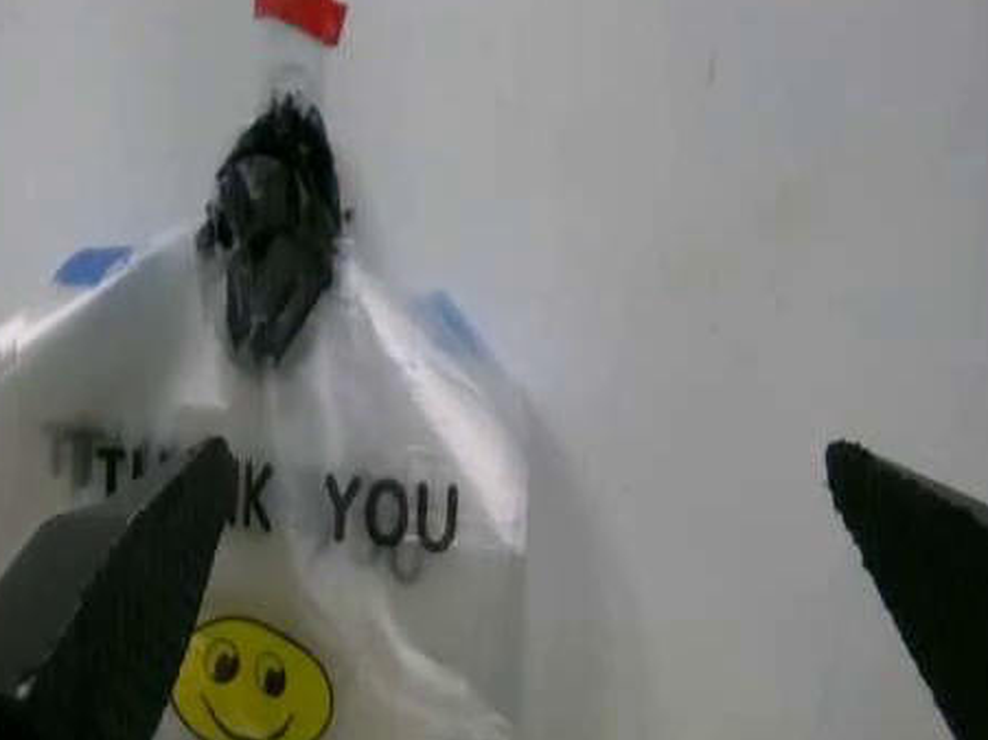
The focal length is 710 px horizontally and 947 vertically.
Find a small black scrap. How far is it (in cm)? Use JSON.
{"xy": [272, 213], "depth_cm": 41.6}
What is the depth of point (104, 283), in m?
0.418
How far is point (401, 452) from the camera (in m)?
0.416
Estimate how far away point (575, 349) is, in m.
0.454
